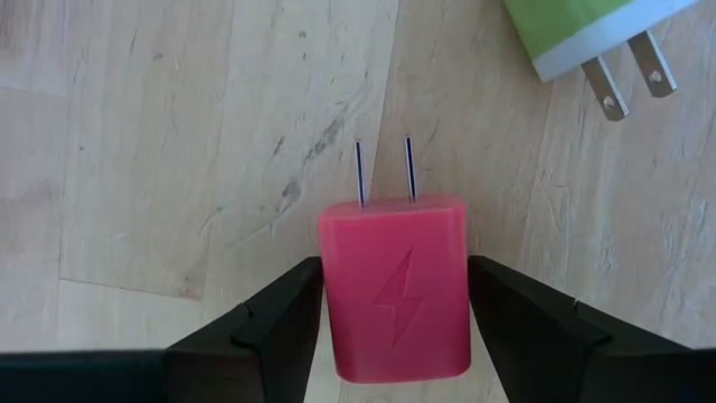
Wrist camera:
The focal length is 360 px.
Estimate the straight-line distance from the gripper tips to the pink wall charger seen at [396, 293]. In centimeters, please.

2.3 centimeters.

